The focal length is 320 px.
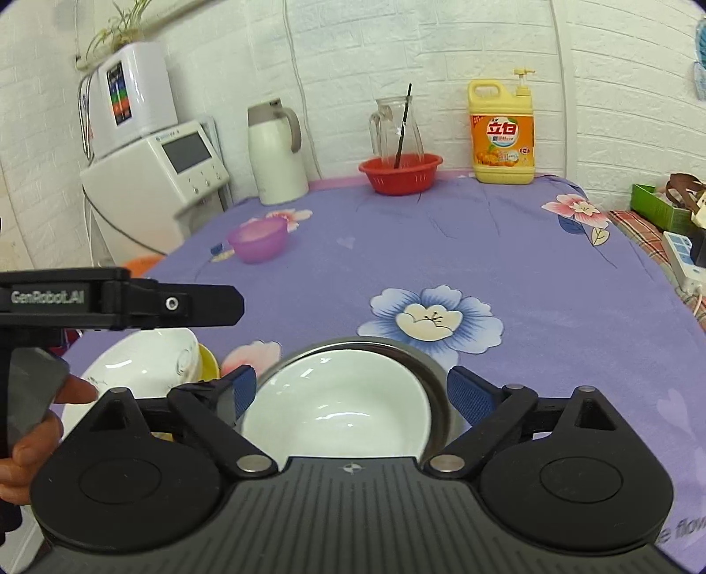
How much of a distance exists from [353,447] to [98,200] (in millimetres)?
1048

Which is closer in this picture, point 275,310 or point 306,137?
point 275,310

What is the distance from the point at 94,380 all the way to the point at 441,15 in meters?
0.921

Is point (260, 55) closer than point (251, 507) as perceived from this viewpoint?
No

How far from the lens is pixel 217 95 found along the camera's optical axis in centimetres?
77.1

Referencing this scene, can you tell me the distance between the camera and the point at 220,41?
26.53 inches

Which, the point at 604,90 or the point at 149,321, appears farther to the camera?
the point at 604,90

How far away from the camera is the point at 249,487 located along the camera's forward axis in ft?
0.153

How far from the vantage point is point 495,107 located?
1.838 ft

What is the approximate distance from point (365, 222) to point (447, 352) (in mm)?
336

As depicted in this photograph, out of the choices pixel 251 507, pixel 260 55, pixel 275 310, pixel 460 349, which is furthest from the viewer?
pixel 260 55

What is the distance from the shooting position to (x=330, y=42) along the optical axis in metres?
0.642

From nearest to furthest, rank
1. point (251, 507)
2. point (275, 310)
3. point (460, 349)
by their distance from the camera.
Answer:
point (251, 507) → point (460, 349) → point (275, 310)

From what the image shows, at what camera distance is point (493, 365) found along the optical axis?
248mm

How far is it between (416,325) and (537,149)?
0.649 metres

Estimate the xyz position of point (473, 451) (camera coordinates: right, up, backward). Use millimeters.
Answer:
(25, -34, -59)

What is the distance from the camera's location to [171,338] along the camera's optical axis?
29.5 cm

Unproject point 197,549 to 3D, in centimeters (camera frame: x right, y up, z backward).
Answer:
(-2.2, -3.7, -3.1)

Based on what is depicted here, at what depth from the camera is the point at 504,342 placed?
0.874 ft

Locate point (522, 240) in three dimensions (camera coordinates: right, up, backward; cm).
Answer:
(23.4, 6.5, -41.2)

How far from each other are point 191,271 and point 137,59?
0.625 m

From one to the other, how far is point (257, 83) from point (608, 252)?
87.4 centimetres

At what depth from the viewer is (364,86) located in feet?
2.280
